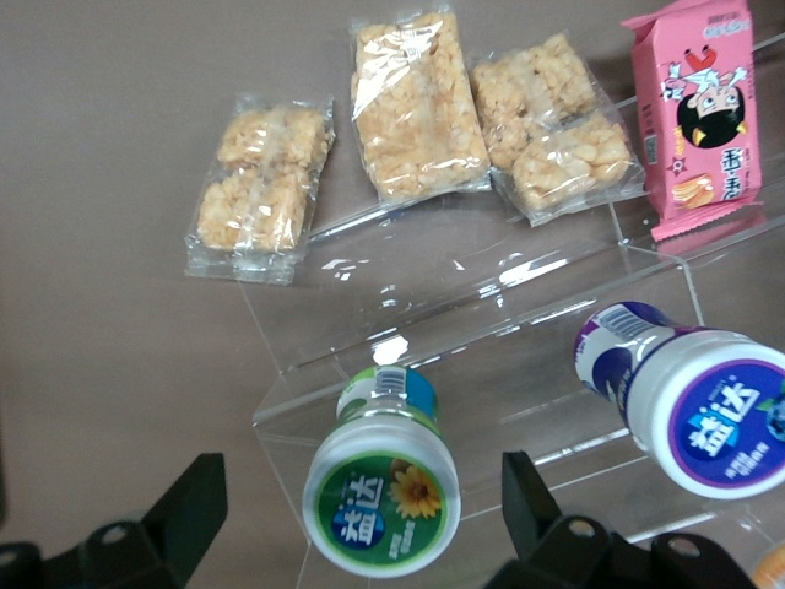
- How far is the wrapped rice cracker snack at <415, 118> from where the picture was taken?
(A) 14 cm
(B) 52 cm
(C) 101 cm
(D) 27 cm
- D
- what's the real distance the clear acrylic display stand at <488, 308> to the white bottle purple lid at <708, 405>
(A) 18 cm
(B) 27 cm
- A
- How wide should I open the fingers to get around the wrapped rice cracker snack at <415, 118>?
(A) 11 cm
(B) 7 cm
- B
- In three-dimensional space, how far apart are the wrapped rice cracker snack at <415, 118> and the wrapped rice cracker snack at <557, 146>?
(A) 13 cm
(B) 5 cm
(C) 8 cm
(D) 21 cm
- C
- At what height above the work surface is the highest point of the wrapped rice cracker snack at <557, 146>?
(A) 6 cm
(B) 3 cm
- A
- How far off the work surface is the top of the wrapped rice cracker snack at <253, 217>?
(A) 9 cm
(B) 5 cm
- B
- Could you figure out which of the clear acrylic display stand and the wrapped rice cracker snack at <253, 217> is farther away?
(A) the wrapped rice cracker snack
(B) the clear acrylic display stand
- B
